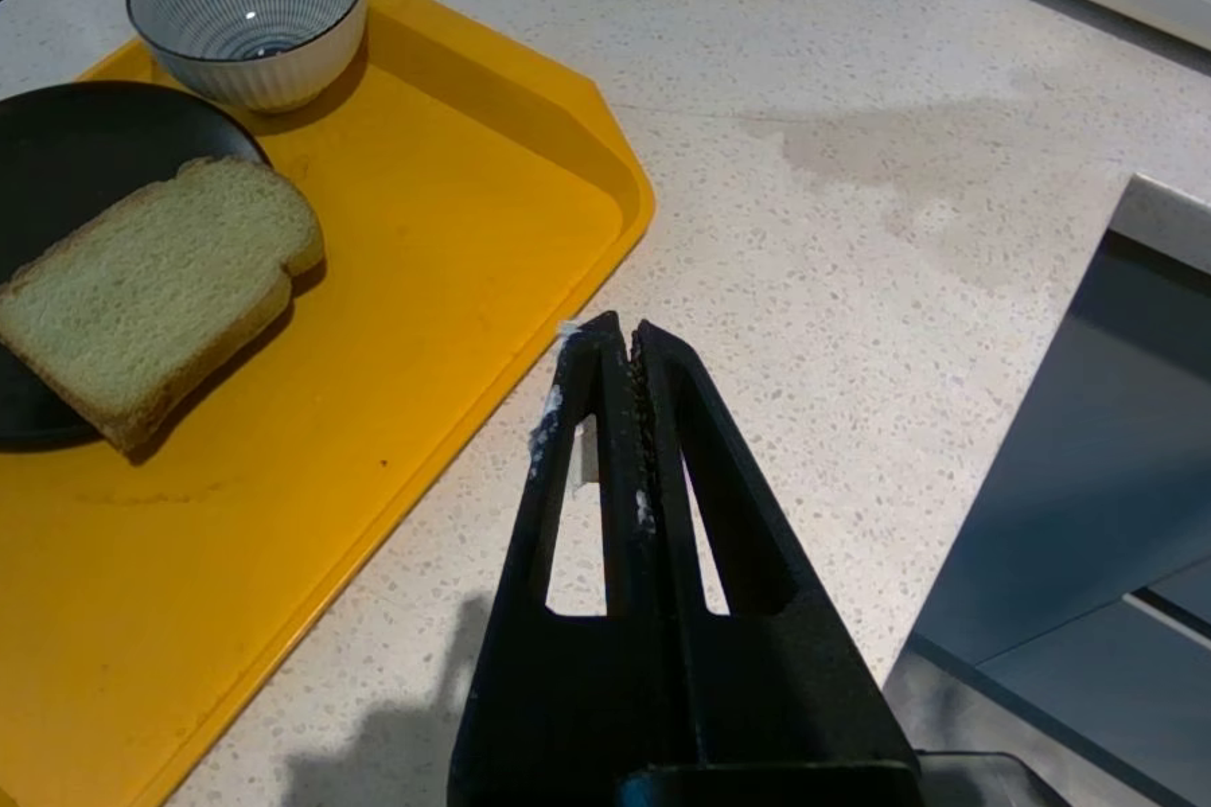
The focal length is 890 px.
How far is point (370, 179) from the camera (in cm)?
45.0
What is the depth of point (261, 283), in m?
0.373
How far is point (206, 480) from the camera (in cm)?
36.7
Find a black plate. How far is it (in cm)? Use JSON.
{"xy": [27, 167], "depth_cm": 43.4}
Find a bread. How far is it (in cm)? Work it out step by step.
Pixel: (129, 311)
Edge pixels: (49, 383), (272, 171)
Size in pixels = √((272 - 49)² + (383 - 171)²) = 308 px
Actual size ≈ 13.2 cm
Distance = focal length × actual size / size in pixels = 890 × 13.2 / 308 = 38.1 cm
